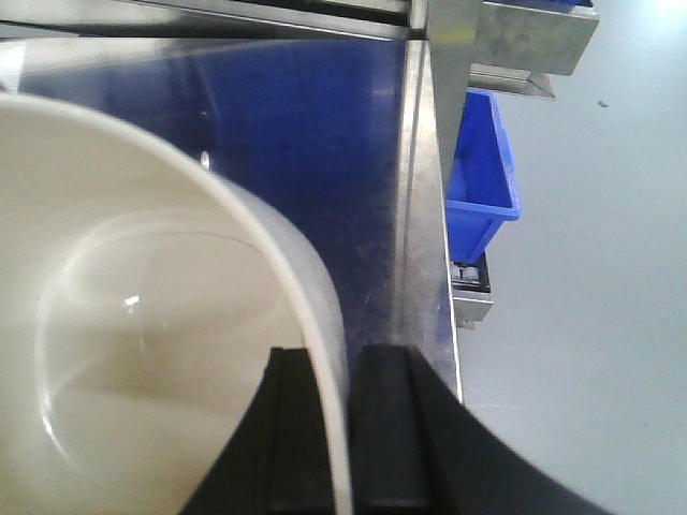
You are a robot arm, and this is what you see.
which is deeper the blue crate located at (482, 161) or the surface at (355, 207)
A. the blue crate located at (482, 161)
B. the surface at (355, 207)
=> A
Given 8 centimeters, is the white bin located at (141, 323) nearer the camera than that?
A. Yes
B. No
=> B
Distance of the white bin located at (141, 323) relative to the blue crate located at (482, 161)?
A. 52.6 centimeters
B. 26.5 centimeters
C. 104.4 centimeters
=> C
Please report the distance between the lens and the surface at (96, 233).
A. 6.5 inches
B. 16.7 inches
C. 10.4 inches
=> A
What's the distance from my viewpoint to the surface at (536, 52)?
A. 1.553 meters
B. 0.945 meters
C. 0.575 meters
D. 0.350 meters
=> C
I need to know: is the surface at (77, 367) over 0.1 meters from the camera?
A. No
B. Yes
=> B
